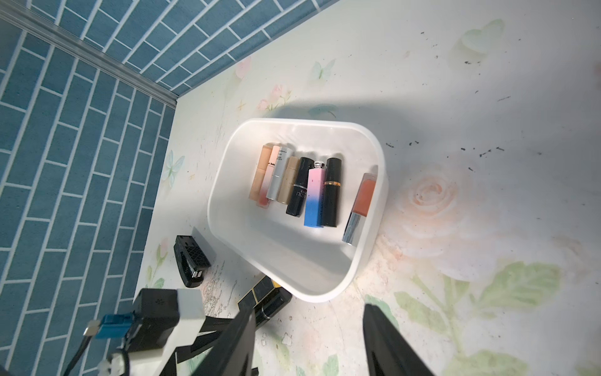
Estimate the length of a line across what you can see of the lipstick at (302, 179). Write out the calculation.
True span ≈ 7.7 cm
Edges: (293, 215), (308, 158)
Span in pixels = √((308 − 293)² + (215 − 158)²) = 59 px
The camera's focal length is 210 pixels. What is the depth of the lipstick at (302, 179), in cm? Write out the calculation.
Depth = focal length × true span ÷ span in pixels = 210 × 7.7 ÷ 59 = 27.4 cm
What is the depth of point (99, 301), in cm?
54.9
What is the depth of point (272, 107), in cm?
39.1
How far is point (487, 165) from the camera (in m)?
0.194
